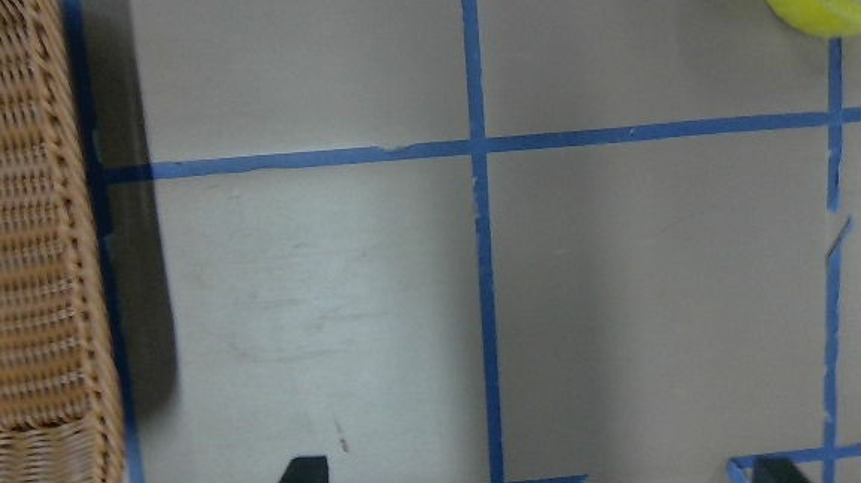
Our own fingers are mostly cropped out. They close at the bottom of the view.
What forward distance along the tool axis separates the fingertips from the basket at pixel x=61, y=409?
0.248 metres in the pointing direction.
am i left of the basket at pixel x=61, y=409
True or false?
False
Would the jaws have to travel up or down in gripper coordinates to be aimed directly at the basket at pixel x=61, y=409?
Move down.
